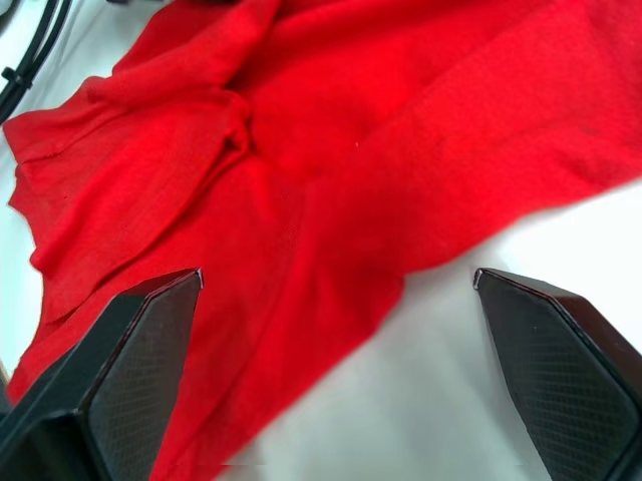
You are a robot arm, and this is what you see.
**For this image, determine the depth of the red cloth at column 300, row 170.**
13.0cm

**For this image, determine the depth of the spot at column 320, row 252.**
11.4cm

**For this image, determine the depth of the spot at column 434, row 232.**
9.7cm

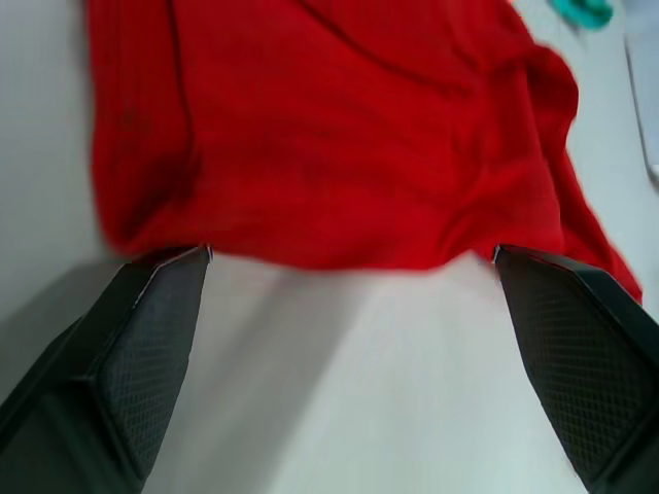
**For this image, determine the depth of the red cloth at column 330, row 135.**
12.8cm

**For this image, determine the depth of the spot at column 193, row 98.**
9.7cm

**For this image, determine the depth of the spot at column 188, row 149.**
9.4cm

